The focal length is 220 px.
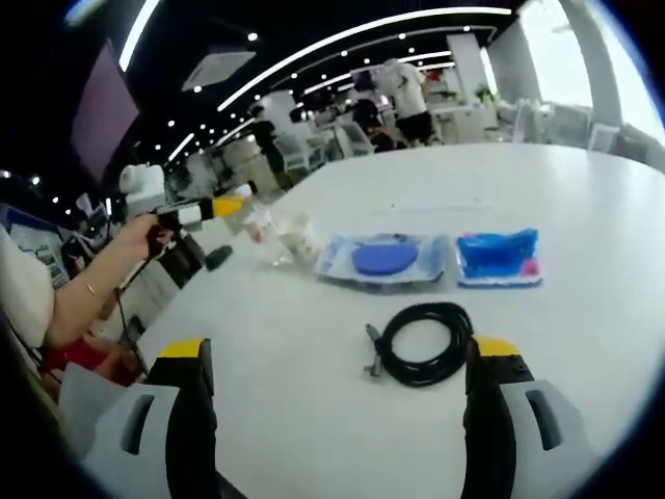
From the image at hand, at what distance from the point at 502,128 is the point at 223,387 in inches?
131.43

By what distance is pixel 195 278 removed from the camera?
53.9 centimetres

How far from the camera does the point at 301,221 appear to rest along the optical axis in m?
0.429

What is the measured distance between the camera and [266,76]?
349.1cm

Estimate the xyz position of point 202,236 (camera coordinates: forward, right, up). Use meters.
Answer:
(1.761, -1.243, 0.081)

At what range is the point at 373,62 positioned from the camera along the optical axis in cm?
394.9

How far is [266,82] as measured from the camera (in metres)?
3.869

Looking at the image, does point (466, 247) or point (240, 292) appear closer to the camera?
point (466, 247)

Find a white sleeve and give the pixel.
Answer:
(19, 297)

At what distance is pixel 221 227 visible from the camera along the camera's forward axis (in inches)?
76.19

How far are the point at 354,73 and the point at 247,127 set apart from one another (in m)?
3.034

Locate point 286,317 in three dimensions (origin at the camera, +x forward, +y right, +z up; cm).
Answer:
(31.7, -7.7, -11.0)

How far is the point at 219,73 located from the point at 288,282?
3.687m

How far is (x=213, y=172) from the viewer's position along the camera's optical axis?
14.880 feet

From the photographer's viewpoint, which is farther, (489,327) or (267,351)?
(267,351)

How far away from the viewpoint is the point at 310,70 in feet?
12.941

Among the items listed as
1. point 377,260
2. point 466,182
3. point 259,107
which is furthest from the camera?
point 259,107

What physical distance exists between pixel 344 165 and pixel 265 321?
83.5 centimetres
